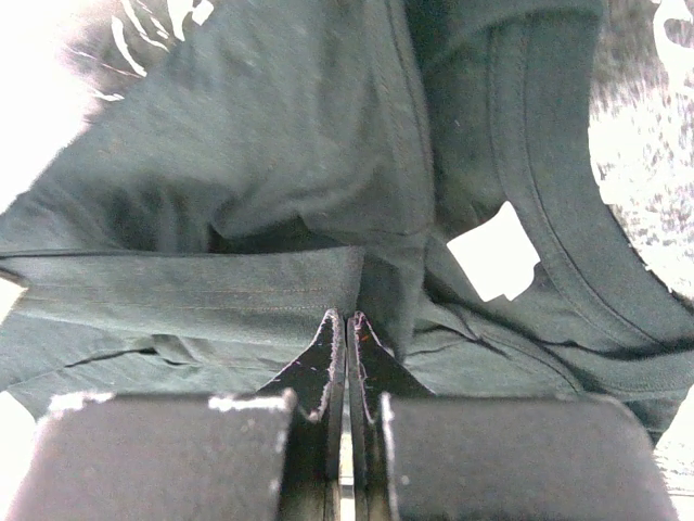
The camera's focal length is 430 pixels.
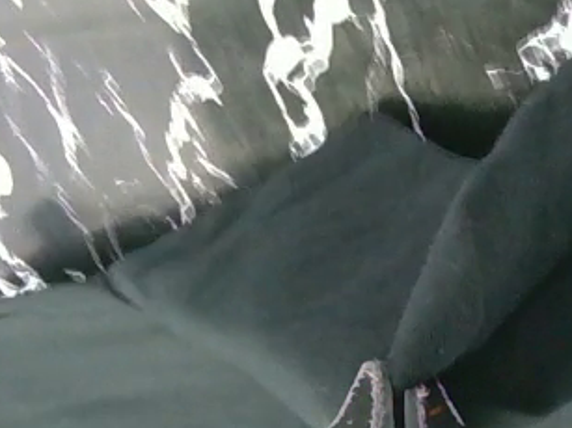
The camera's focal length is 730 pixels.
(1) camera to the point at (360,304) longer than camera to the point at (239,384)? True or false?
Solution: False
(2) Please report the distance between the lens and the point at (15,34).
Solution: 36.7 cm
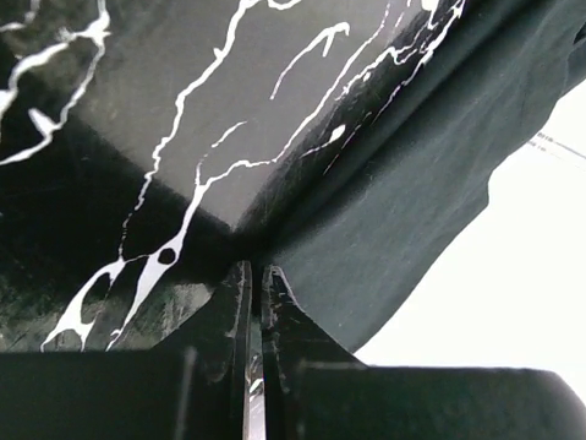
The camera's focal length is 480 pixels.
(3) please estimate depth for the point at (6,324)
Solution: 8.6 cm
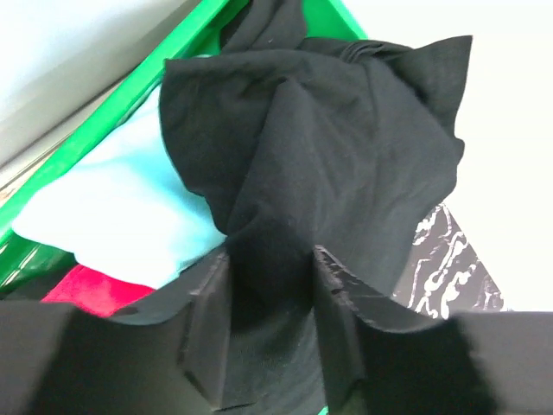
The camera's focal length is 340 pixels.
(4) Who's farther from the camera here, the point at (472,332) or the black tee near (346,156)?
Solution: The black tee near (346,156)
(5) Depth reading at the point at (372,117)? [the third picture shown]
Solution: 16.2 cm
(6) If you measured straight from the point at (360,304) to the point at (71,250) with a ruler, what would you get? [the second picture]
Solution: 17.5 cm
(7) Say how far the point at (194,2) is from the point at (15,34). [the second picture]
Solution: 10.3 cm
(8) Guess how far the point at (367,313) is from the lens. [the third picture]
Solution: 33.5 cm
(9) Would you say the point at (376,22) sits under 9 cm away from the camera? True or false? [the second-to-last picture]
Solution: False
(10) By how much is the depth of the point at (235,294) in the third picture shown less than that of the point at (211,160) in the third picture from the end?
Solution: 21.6 cm
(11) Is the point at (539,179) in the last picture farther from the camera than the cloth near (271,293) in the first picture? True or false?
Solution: True
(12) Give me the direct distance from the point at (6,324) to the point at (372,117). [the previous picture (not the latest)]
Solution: 12.4 cm
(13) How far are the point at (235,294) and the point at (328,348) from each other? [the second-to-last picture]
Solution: 3.7 cm
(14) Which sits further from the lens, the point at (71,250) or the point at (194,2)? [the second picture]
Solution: The point at (71,250)
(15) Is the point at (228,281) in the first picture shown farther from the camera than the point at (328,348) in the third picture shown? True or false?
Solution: True
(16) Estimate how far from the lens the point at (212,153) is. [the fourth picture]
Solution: 15.9 cm
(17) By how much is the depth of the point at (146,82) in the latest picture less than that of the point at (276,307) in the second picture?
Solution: 12.5 cm
